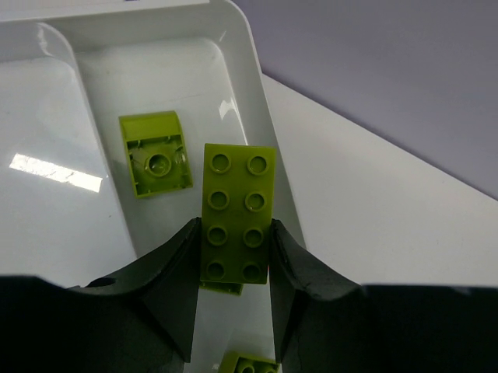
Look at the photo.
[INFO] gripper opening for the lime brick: 1.2 inches
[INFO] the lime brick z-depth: 5.3 inches
